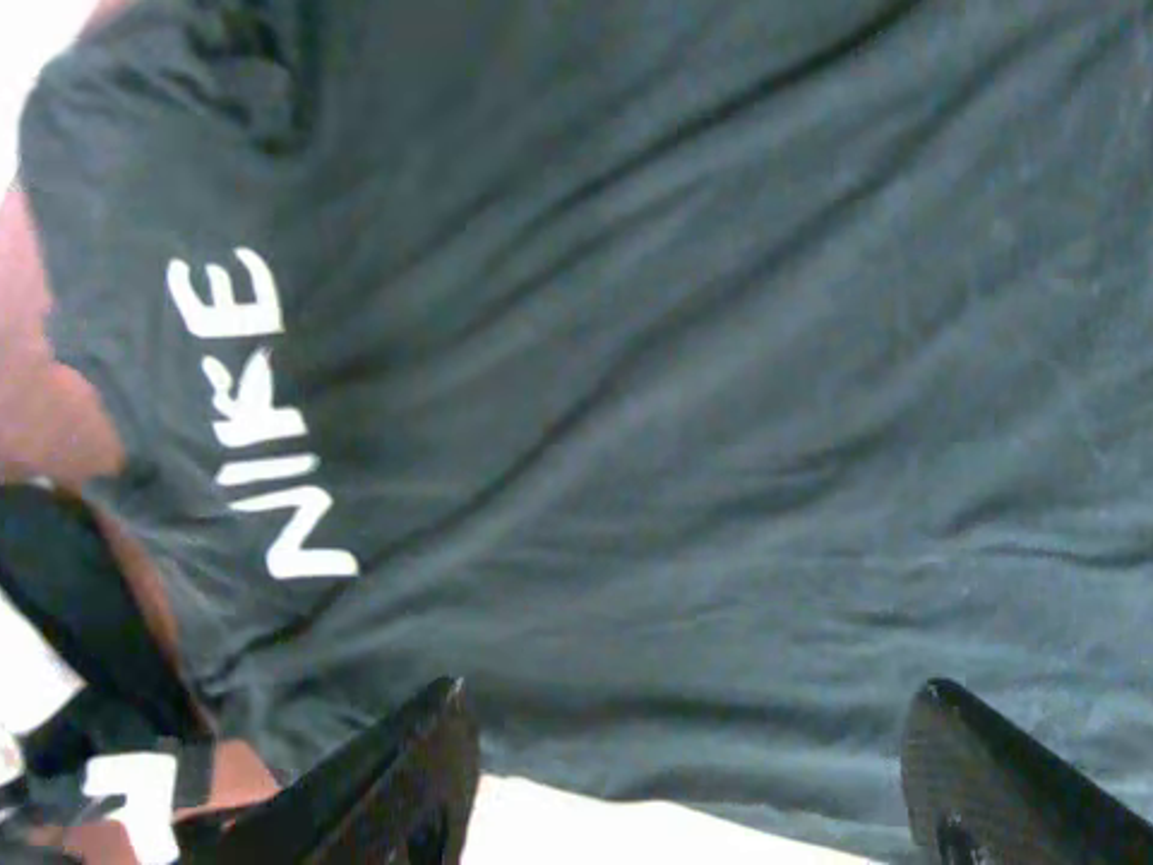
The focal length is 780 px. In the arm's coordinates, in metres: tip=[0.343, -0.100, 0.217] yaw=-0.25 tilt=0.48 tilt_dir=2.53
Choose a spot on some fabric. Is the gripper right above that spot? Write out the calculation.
Fabric: at (714, 361)
Where the gripper would land: (957, 379)
Gap right in the image ≈ -0.101 m
Gap up in the image ≈ -0.002 m
Image right, in the arm's axes = (cos(yaw), sin(yaw)) = (cos(-0.25), sin(-0.25)) = (0.969, -0.247)
Image up, in the arm's axes = (-sin(yaw), cos(yaw)) = (0.247, 0.969)
Move = gap right * image right + gap up * image up = -0.101 * (0.969, -0.247) + (-0.002) * (0.247, 0.969) = (-0.098, 0.023) m
Target = tip + move = (0.343, -0.100) + (-0.098, 0.023) = (0.245, -0.077) m
Distance to move = sqrt((-0.098)^2 + 0.023^2) = 0.101 m
Lined up (within 0.02 m)? 0.101 >= 0.02, so no
